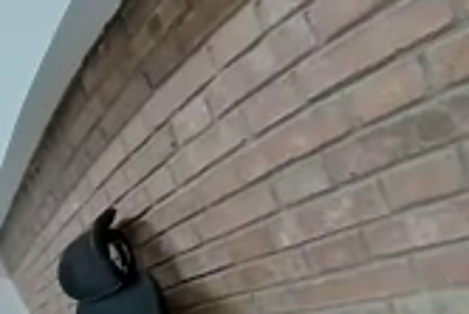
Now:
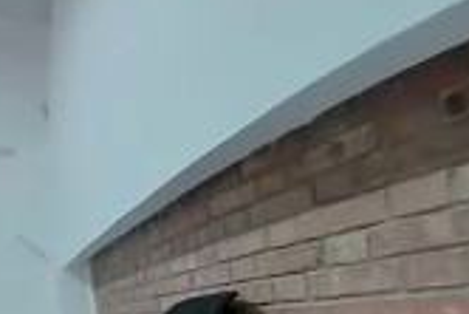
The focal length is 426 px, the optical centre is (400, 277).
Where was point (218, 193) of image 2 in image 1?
[72, 122]
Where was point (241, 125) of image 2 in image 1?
[54, 31]
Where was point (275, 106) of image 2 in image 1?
out of view
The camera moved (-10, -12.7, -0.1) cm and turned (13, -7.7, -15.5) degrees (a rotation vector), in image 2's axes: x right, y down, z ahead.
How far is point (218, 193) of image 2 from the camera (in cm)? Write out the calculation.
In image 1: (72, 122)
Lens distortion: too large to triangulate
Depth by eye ≈ 100.0 cm
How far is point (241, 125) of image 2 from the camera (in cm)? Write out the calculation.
In image 1: (54, 31)
Lens distortion: too large to triangulate
Depth by eye ≈ 65.5 cm
